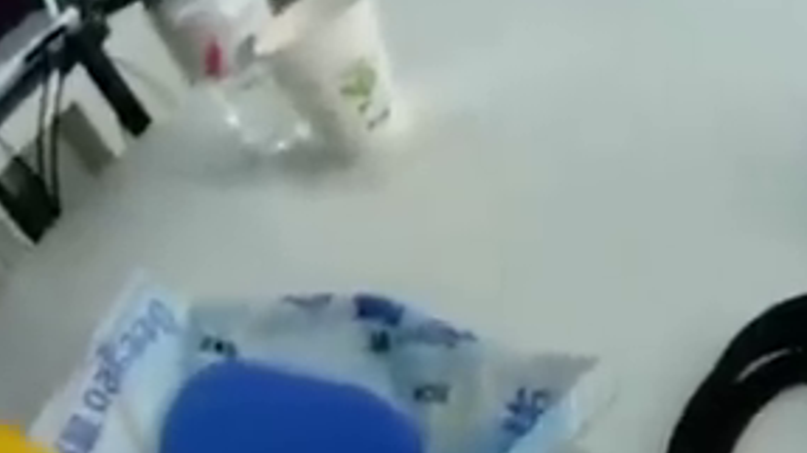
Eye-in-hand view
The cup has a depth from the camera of 0.280 m.
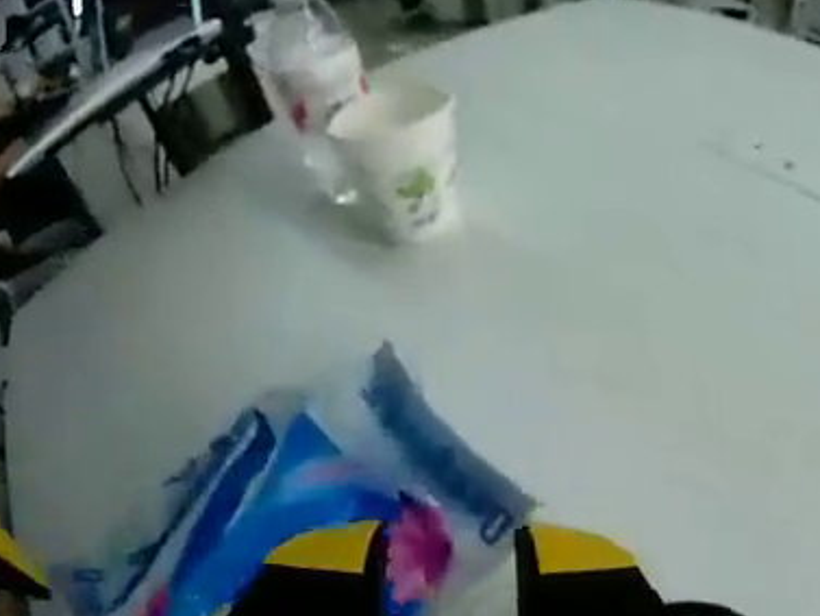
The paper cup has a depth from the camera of 0.221 m.
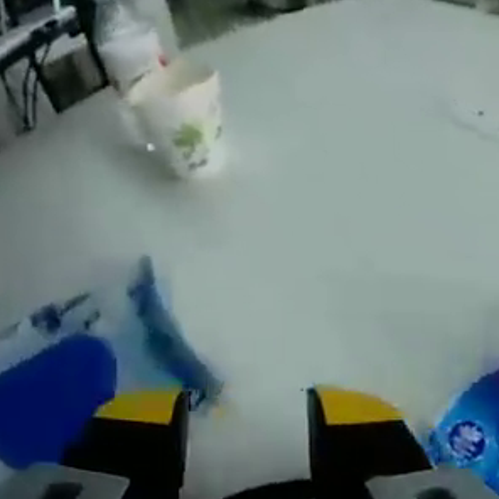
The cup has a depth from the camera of 0.236 m.
